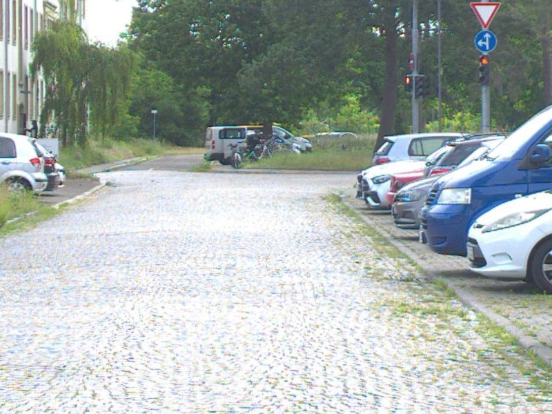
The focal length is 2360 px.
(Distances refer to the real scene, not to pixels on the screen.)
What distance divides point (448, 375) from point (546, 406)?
123 centimetres

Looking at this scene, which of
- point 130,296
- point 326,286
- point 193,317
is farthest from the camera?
point 326,286

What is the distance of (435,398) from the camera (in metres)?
13.6

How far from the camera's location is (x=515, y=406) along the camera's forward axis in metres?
13.5

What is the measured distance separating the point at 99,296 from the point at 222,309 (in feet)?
6.97

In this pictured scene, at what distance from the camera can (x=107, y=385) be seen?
14.1 meters

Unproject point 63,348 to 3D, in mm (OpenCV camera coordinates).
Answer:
(-1467, 969, 16408)

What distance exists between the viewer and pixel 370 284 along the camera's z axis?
2415 cm

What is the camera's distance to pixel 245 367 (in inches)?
588

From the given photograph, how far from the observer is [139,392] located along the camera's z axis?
541 inches

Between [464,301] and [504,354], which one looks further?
[464,301]

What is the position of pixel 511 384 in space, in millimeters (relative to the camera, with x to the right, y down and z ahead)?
(1484, 1111, 14891)

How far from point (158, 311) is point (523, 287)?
564 centimetres

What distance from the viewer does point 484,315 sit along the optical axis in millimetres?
20582

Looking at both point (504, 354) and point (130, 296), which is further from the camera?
point (130, 296)

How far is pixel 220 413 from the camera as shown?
1269 centimetres

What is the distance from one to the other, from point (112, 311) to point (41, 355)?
3944 millimetres

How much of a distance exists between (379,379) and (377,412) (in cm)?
171

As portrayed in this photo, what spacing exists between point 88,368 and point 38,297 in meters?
7.11

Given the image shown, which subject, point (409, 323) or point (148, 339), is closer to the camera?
point (148, 339)

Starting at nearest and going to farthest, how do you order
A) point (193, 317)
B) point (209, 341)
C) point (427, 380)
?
point (427, 380) < point (209, 341) < point (193, 317)

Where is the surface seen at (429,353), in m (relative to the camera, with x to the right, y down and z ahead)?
(1.07, 1.01, 16.45)

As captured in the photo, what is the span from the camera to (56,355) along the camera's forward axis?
619 inches
